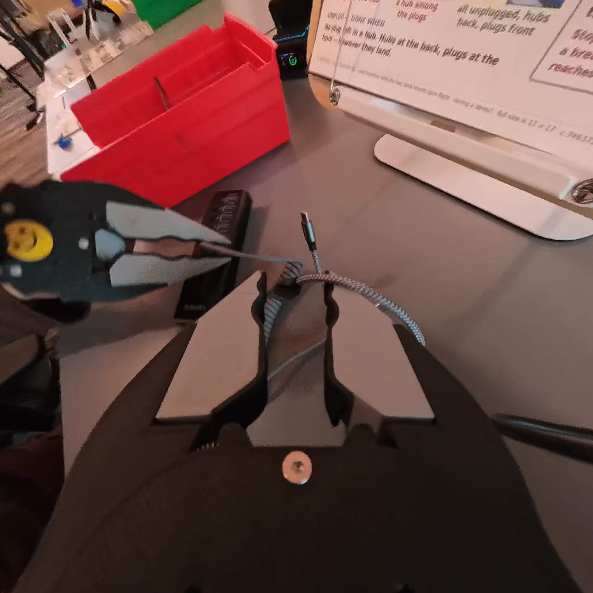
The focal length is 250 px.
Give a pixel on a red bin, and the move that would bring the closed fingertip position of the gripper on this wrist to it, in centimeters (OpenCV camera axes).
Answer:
(179, 128), offset (-13.4, -18.0, 13.5)

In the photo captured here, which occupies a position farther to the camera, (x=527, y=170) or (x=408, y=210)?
(x=408, y=210)

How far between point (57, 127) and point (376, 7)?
89.9cm

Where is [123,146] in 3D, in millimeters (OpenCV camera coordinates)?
(-193, -168, 278)

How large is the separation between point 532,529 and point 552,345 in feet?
0.617

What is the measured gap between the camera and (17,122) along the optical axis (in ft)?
12.006

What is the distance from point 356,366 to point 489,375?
160 mm

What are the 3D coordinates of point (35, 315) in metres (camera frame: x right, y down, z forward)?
(-0.257, 0.019, 0.245)

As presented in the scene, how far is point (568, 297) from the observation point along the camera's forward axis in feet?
0.606

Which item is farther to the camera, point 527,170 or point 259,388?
point 527,170

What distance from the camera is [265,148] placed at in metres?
0.356

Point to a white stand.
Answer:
(475,186)

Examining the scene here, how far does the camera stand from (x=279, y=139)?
1.165 ft

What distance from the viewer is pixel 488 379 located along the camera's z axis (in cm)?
17.6

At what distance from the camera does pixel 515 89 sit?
0.142 m

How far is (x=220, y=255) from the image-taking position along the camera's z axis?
0.254m

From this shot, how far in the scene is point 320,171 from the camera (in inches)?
12.56

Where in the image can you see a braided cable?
(367, 290)

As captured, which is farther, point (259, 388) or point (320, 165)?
point (320, 165)

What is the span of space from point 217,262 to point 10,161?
15.290 feet
